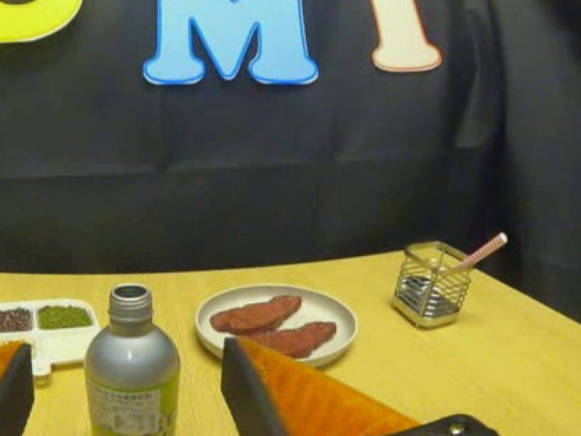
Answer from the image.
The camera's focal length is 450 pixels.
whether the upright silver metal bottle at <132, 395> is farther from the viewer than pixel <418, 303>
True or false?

False.

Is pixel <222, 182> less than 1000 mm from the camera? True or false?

True.

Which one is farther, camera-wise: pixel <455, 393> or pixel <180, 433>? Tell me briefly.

The farther one is pixel <455, 393>.

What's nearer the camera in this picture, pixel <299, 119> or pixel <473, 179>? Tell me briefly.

Pixel <299, 119> is nearer the lens.

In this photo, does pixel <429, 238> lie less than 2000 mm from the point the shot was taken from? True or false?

True.

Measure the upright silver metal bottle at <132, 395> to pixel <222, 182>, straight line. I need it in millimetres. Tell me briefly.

Approximately 604 mm.

